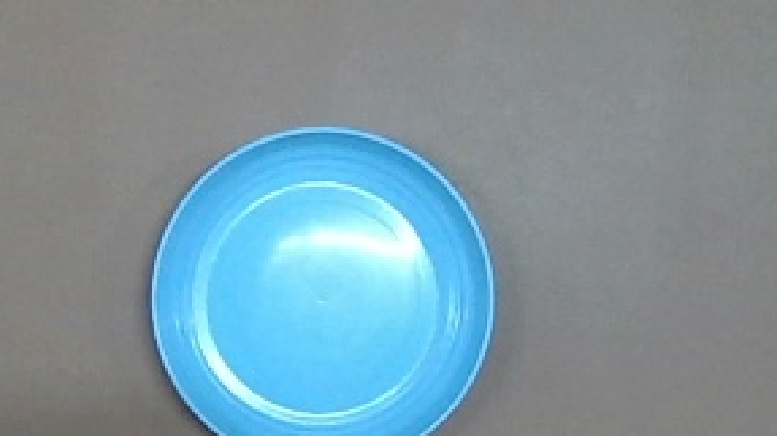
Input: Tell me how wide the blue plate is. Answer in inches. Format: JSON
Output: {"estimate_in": 7.7}
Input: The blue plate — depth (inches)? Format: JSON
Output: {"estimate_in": 24.4}
